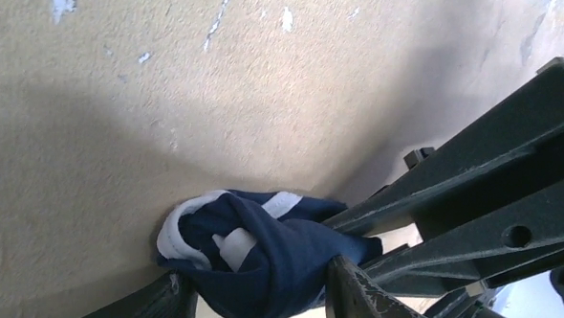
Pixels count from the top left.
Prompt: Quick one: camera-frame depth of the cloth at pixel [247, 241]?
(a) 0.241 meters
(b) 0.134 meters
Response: (b)

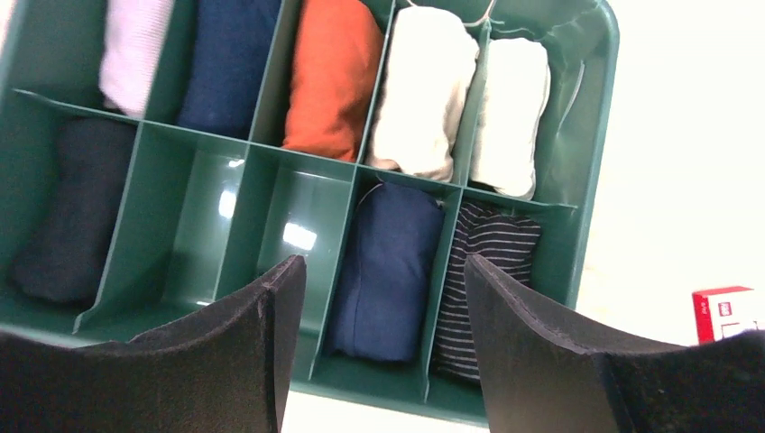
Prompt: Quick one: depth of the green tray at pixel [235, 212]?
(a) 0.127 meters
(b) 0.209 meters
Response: (b)

